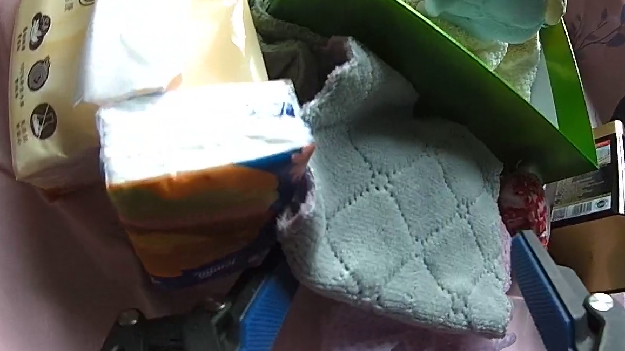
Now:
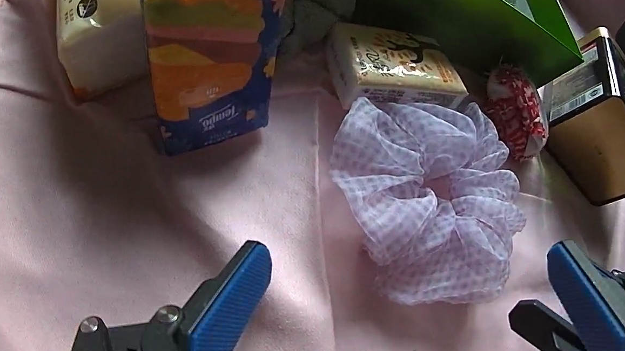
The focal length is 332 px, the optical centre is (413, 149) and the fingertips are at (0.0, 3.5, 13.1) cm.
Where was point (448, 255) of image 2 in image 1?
out of view
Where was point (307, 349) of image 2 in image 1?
out of view
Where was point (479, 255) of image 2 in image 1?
out of view
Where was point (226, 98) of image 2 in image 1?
[225, 257]
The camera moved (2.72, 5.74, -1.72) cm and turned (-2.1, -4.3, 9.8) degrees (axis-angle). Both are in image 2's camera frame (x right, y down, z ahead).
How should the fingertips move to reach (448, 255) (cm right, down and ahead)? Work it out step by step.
In image 1: out of view, so can't triangulate
Depth ~ 14.4 cm
Right of the camera ~ 1.6 cm
Down from the camera ~ 4.8 cm
Offset = (right, down, depth) - fingertips = (1.6, 4.8, 14.4) - (0.0, 3.5, 13.1) = (1.6, 1.3, 1.3) cm
Between the fingers? maybe
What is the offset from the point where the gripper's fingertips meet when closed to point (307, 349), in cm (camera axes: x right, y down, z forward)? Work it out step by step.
In image 1: out of view, so can't triangulate
Depth ~ 11.3 cm
Right of the camera ~ -4.4 cm
Down from the camera ~ 8.2 cm
Offset = (right, down, depth) - fingertips = (-4.4, 8.2, 11.3) - (0.0, 3.5, 13.1) = (-4.4, 4.7, -1.8) cm
Between the fingers? no
